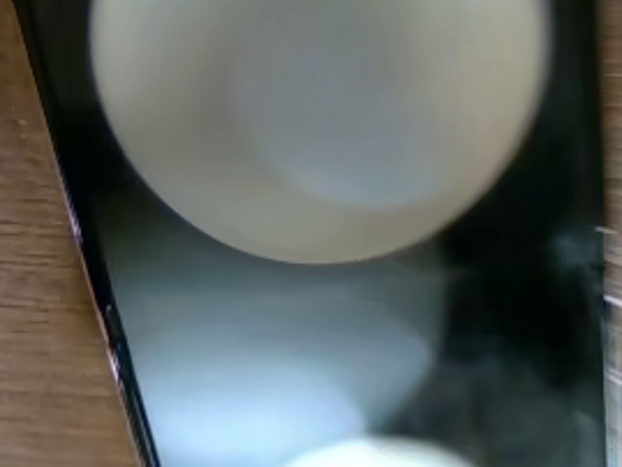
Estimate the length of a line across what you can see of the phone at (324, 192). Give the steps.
Actual span ≈ 7.5 cm
Edge pixels: (72, 206), (601, 178)
Apparent span = √((601 - 72)² + (206 - 178)²) = 530 px
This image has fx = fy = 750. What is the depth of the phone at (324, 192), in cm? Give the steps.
Depth = focal length × actual span / apparent span = 750 × 7.5 / 530 = 10.6 cm
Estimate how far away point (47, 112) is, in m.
0.103
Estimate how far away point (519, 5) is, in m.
0.099
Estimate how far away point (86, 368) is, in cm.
11.6
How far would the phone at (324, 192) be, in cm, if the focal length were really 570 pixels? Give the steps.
Depth = focal length × actual span / apparent span = 570 × 7.5 / 530 = 8.1 cm
